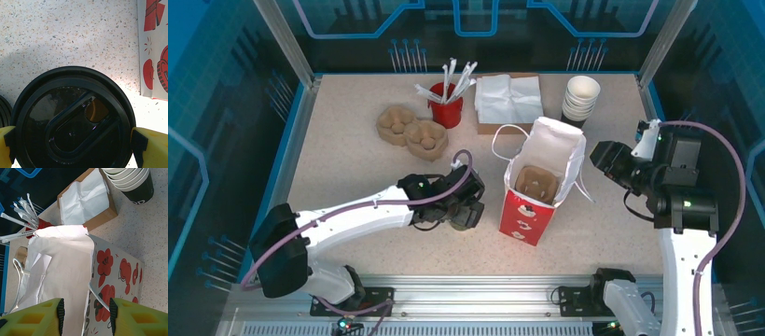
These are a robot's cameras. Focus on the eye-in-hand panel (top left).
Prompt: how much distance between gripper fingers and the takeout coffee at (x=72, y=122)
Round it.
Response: 1cm

